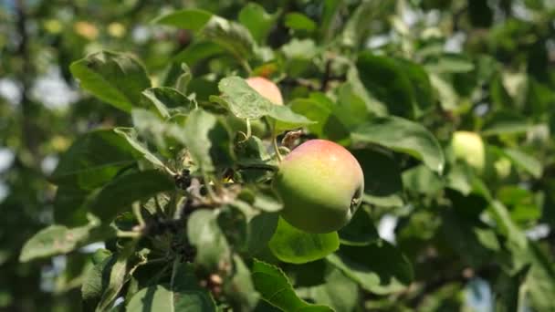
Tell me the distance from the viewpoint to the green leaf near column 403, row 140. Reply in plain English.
The image puts the green leaf near column 403, row 140 at a depth of 836 millimetres.
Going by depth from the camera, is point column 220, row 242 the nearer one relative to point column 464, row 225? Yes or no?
Yes
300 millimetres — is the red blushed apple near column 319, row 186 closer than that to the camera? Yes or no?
No
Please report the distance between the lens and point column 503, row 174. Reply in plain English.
Relative to the camera, point column 503, row 174 sits at a depth of 1120 millimetres.
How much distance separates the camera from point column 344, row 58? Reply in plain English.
The camera sees point column 344, row 58 at a depth of 965 millimetres.
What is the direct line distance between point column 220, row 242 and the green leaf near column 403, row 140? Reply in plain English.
Taking depth into account, point column 220, row 242 and the green leaf near column 403, row 140 are 278 millimetres apart.
